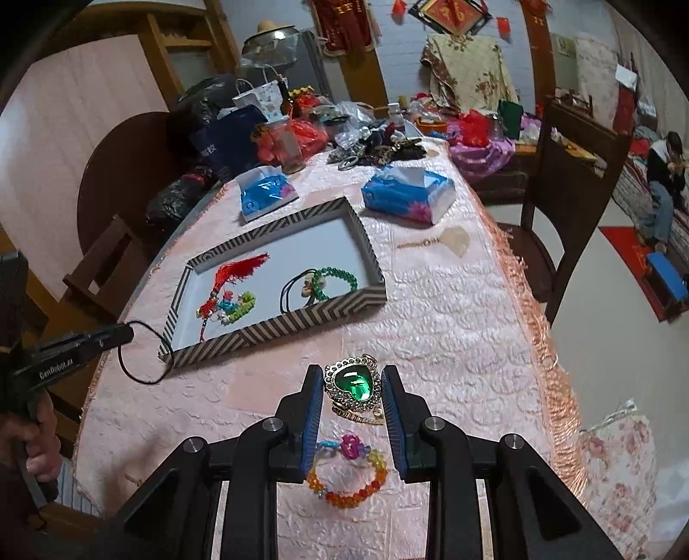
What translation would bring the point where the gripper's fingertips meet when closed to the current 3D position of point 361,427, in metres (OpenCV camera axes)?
(0.012, 0.076, 0.098)

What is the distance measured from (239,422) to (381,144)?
0.651 metres

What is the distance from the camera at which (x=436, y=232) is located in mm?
368

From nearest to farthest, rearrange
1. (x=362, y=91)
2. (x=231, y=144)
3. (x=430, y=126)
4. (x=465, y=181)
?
(x=465, y=181), (x=231, y=144), (x=430, y=126), (x=362, y=91)

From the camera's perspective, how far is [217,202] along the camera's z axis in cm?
72.6

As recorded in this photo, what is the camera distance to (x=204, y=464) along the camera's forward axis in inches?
2.38

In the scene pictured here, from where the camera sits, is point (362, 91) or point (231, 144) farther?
point (362, 91)

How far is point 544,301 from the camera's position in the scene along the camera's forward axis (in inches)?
26.77

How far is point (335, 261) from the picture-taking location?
38.2cm

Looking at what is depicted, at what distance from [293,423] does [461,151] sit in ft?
5.759

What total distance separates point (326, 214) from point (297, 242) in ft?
0.240

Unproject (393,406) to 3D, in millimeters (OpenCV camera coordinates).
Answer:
(17, 37, 92)

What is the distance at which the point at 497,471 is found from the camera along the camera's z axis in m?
0.061

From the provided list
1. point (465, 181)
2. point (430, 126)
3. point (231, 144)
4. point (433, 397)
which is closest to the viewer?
point (433, 397)

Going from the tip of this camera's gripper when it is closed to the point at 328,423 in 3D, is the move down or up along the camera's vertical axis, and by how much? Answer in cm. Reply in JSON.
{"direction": "down", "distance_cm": 7.6}

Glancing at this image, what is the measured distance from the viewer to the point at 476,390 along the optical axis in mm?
219

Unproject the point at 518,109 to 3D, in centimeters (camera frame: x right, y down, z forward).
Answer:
(120.9, -138.4, 118.6)

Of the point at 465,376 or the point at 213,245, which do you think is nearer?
the point at 465,376

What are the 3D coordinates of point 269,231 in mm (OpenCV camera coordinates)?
(-139, -134, 451)

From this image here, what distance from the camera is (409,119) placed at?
5.535 ft

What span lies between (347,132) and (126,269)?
3.144ft

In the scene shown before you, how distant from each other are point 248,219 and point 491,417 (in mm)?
583

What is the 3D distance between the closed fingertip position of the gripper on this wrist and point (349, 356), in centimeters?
15.2

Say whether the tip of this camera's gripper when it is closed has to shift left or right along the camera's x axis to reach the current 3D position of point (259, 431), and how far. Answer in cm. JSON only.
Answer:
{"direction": "left", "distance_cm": 2.8}

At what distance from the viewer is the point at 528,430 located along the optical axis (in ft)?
0.583

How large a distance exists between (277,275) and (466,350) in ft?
0.945

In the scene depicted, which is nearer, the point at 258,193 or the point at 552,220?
the point at 258,193
